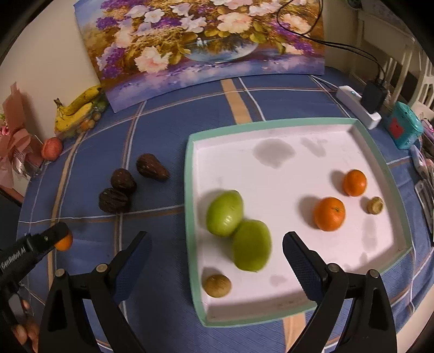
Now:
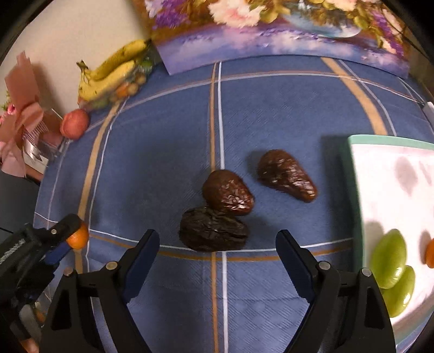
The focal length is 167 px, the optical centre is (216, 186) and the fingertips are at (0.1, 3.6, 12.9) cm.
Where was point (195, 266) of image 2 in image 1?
[108, 225]
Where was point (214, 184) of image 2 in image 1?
[114, 175]
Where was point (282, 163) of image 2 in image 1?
[144, 160]
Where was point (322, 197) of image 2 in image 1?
[175, 178]
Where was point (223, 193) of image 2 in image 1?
[116, 178]
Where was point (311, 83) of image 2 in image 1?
[197, 104]
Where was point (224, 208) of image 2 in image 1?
[117, 187]
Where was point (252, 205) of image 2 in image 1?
[132, 185]
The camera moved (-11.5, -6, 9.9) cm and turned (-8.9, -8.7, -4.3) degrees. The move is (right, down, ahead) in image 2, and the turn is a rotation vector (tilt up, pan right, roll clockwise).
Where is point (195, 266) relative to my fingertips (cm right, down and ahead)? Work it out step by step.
Same point in image 1: (108, 225)
Lens distortion: significant, but it mostly cancels in the depth
Corrected for the turn = (108, 225) rotated by (8.9, 8.7, 4.3) degrees = (141, 190)
Parallax in y = 190 - 266 = -76 px
Pixels from centre = 190 - 186 = 4 px
Depth = (focal length · move down - pixels from centre · move ahead) / parallax = (167 · (-6) - 4 · 9.9) / (-76) = (-1002 - 39.6) / (-76) = -1041.6 / (-76) = 13.7 cm
Right of the camera ≈ -1.8 cm
Down from the camera ≈ 7.2 cm
From the fingertips = (right, down, depth) - fingertips = (-1.8, 7.2, 13.7) - (0.1, 3.6, 12.9) = (-1.9, 3.6, 0.8) cm
Between the fingers? no
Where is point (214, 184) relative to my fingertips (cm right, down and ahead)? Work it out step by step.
Same point in image 1: (114, 175)
Lens distortion: too large to triangulate
Depth by eye ≈ 13.3 cm
Right of the camera = (x - centre x) · depth / focal length = (214 - 216) · 13.3 / 167 = -0.2 cm
Down from the camera = (y - centre y) · depth / focal length = (184 - 186) · 13.3 / 167 = -0.2 cm
From the fingertips = (right, down, depth) - fingertips = (-0.2, -0.2, 13.3) - (0.1, 3.6, 12.9) = (-0.3, -3.8, 0.4) cm
Between the fingers? no
